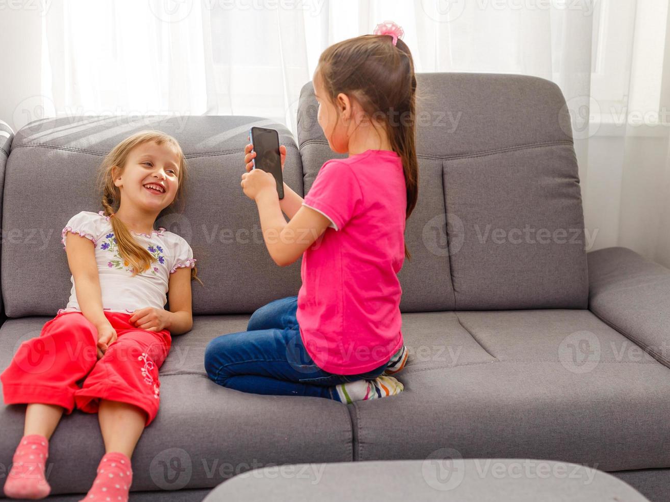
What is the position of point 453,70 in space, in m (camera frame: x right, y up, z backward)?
(0.43, 0.66, -2.32)

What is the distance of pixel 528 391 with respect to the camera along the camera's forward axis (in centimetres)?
139

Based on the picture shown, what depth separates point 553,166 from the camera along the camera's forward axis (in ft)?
6.55

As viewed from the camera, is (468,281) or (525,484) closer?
(525,484)

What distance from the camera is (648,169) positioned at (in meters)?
2.50

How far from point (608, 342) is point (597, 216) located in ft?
3.27

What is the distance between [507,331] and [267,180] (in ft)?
2.60

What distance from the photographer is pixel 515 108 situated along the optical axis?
203cm

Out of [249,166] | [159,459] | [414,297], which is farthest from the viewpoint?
[414,297]

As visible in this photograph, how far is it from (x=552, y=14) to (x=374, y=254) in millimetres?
1489

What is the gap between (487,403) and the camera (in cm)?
136

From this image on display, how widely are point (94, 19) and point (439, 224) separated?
4.33 feet

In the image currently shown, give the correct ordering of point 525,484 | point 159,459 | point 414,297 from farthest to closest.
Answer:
point 414,297, point 159,459, point 525,484

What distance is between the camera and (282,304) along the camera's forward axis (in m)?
1.64

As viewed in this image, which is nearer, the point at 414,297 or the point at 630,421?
the point at 630,421

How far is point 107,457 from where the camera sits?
1177 mm

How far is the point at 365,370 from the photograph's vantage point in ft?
4.55

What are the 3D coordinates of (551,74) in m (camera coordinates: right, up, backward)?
(0.80, 0.65, -2.34)

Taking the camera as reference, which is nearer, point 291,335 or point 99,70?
point 291,335

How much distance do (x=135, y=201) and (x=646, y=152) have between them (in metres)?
1.93

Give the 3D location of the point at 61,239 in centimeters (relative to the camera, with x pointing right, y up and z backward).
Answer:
(-74, 3, -175)

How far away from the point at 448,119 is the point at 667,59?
102 cm

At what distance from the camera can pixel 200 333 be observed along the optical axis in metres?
1.71
